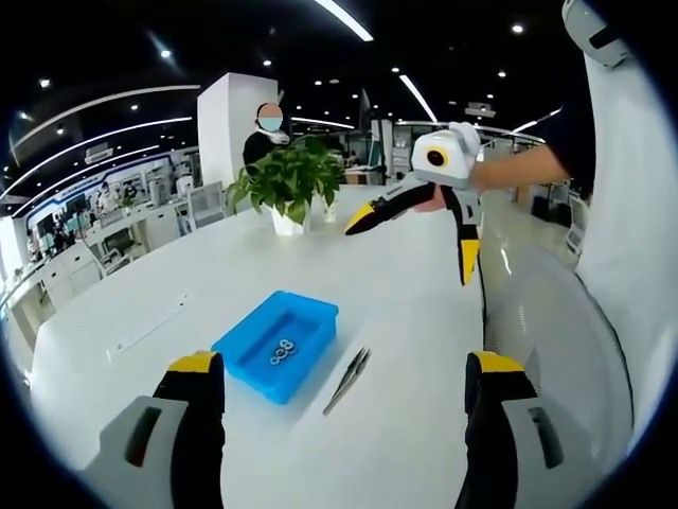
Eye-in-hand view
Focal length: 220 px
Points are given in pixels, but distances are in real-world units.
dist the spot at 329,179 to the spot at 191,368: 654 mm
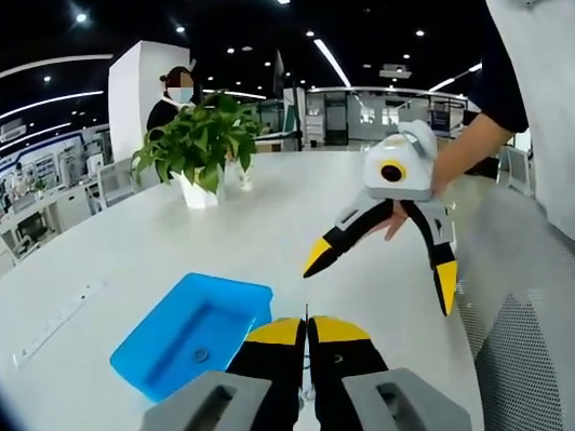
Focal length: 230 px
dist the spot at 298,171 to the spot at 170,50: 3378 mm
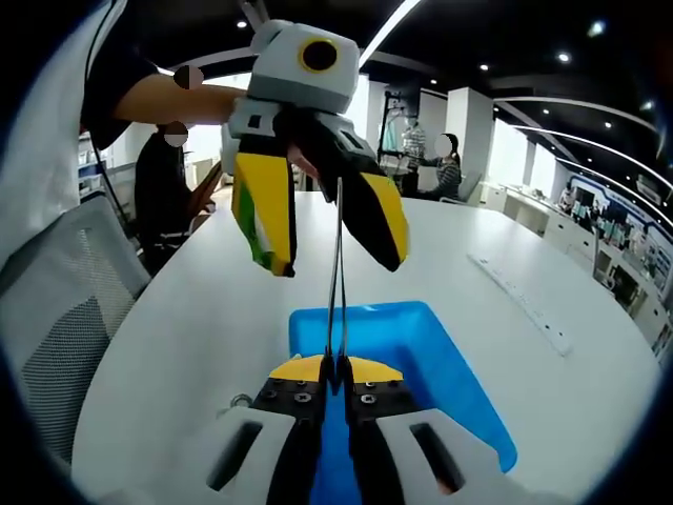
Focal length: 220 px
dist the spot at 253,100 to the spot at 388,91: 2070 mm
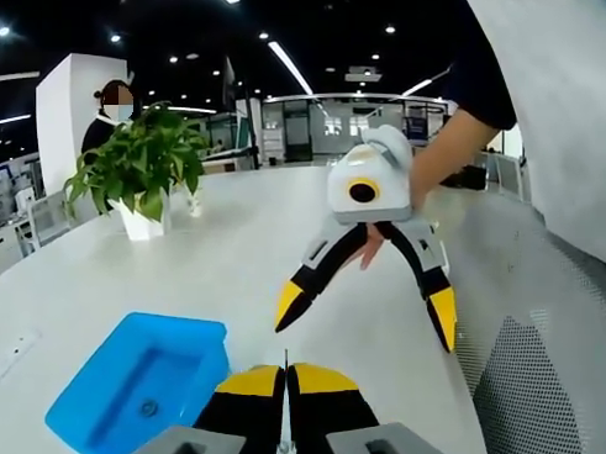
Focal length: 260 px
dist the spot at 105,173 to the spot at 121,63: 3662 mm
